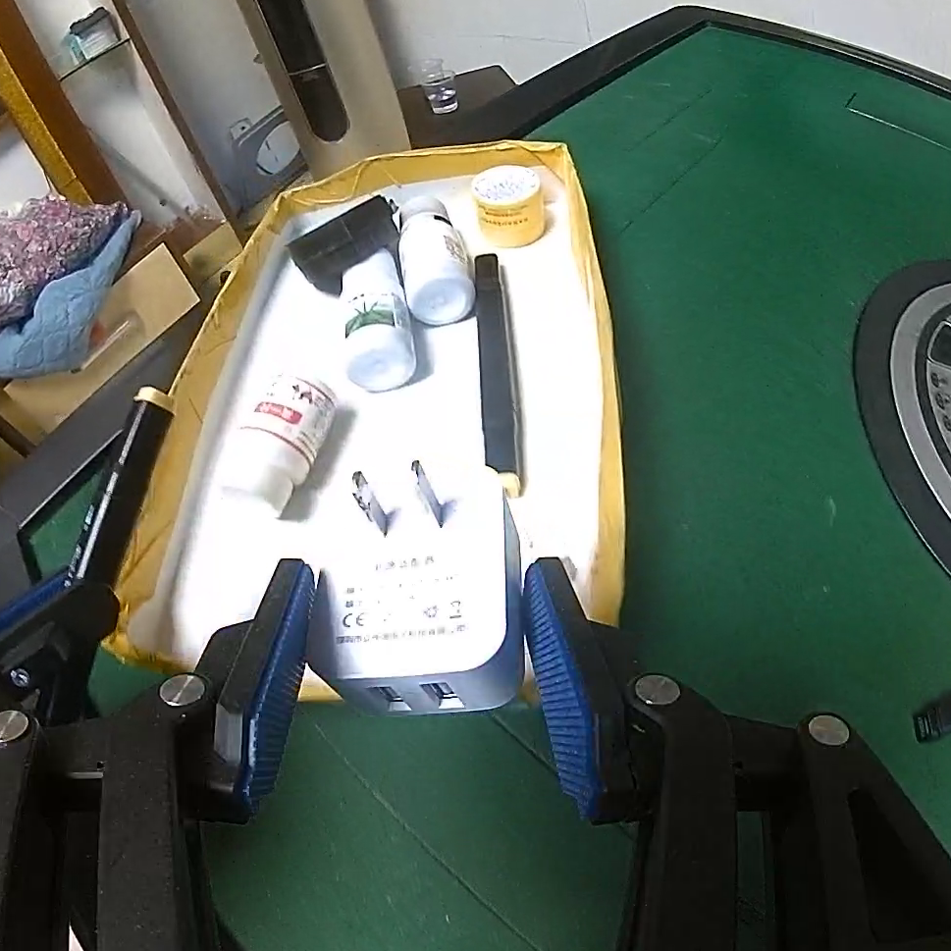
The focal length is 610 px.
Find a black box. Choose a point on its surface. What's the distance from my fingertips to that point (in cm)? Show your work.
Where the fingertips would meet: pixel (417, 593), depth ≈ 12.9 cm
Black box: pixel (343, 243), depth ≈ 28.7 cm
Forward = object depth - fingertip depth = 28.7 - 12.9 = 15.8 cm
Right of the fingertips ≈ -3.5 cm
Down from the fingertips ≈ -12.6 cm
Straight-line distance = √(forward² + right² + down²) = √(15.8² + (-3.5)² + (-12.6)²) = 20.5 cm
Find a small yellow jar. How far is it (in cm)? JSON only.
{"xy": [507, 207], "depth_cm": 29.0}
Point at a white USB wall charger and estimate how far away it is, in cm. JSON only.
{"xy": [420, 615], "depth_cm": 10.2}
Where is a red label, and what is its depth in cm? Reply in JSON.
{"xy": [283, 438], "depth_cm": 23.2}
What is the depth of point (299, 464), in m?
0.233
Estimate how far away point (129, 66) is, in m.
1.373
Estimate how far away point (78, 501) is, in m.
0.290
